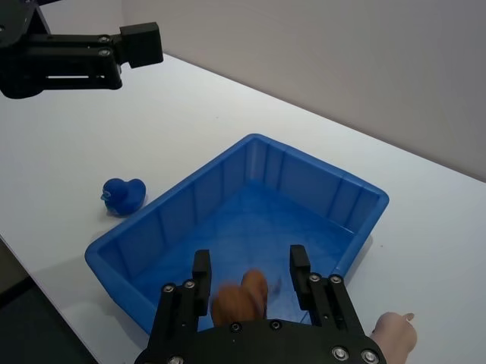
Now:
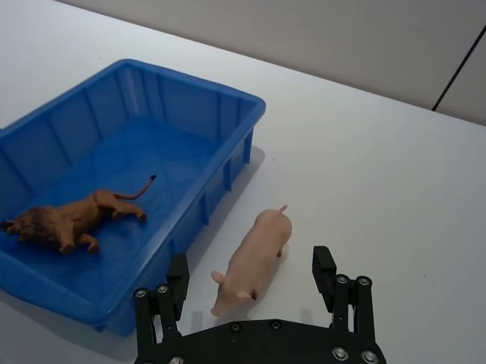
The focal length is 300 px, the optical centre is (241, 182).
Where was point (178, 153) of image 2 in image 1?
[289, 225]
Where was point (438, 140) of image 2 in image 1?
out of view
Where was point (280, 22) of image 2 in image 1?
[391, 104]
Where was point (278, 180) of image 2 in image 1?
[387, 269]
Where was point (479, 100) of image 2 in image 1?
out of view
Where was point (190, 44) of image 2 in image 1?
[296, 111]
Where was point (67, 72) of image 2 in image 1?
[190, 128]
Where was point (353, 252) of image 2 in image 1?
out of view
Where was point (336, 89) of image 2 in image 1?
[444, 175]
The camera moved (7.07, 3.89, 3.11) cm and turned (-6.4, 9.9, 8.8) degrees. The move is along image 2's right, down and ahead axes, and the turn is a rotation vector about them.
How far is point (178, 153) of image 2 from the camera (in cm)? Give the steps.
Match in image 1: (289, 225)
Lens distortion: small
With the camera's turn undone = (289, 225) rotated by (6.4, -9.9, -8.8) degrees = (240, 187)
Parallax in x = 240 - 178 = 62 px
Pixels from centre = 240 - 241 = -1 px
Depth = (focal length · move right - pixels from centre · move ahead) / parallax = (300 · 7.07 - (-1) · 3.11) / 62 = (2121 - (-3.11)) / 62 = 2124.11 / 62 = 34.3 cm
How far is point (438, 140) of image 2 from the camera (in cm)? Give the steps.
Match in image 1: out of view, so can't triangulate
Depth by eye ≈ 39.4 cm
